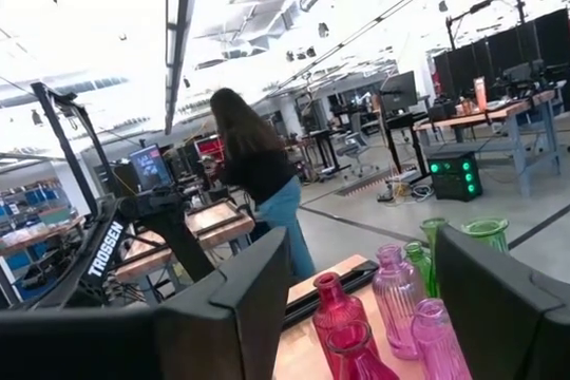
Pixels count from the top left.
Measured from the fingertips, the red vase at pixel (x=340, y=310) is 28.2 centimeters away.
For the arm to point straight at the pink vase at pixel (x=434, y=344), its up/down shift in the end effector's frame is 19.7 centimeters down.
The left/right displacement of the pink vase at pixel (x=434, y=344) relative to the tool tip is 9.2 centimeters right.
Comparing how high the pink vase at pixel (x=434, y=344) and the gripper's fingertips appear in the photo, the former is lower.
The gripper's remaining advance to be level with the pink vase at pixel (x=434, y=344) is 15.4 centimeters.
